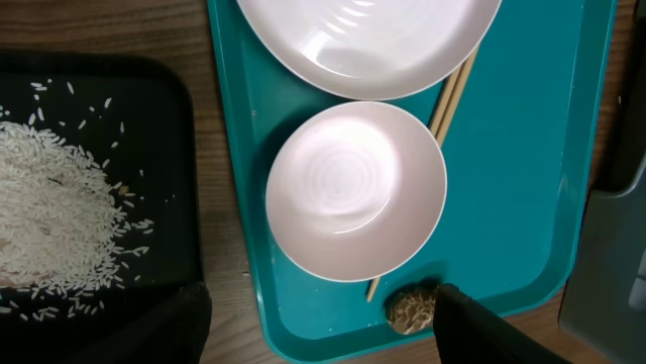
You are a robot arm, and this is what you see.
The distance between the lens and pixel x=388, y=239 is 24.4 cm.
The photo places pixel x=622, y=229 at a depth of 29.5 cm.
The camera sees pixel x=169, y=280 at a depth of 24.2 cm.
Along the camera's viewing axis, pixel x=424, y=63 is 23.2 cm out.
Comparing pixel x=557, y=344 with pixel x=401, y=326, the object at greater depth is pixel x=557, y=344.
The range from the camera to pixel x=423, y=296 is 27.9 cm.
